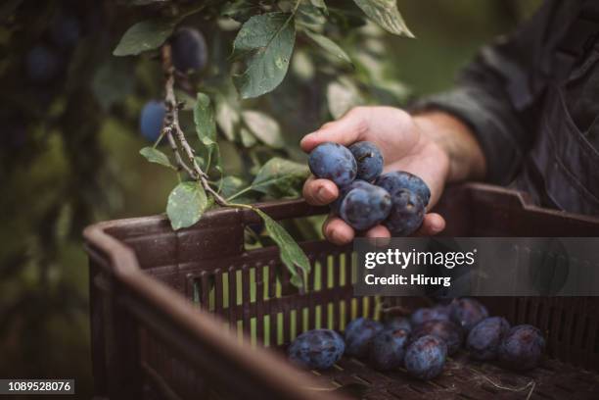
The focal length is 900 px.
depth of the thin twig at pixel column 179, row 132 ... 27 inches.
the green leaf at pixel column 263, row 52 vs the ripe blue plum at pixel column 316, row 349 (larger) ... The green leaf.
